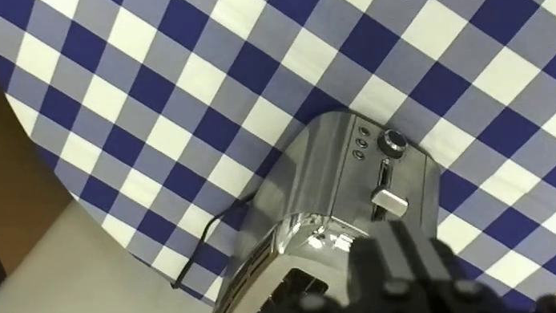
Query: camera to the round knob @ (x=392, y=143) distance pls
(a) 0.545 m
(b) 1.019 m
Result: a
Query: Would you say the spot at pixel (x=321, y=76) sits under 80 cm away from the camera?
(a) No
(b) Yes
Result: b
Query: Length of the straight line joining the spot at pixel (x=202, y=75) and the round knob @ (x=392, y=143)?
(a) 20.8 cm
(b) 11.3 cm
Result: a
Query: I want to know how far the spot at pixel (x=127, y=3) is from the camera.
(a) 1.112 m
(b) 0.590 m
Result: b
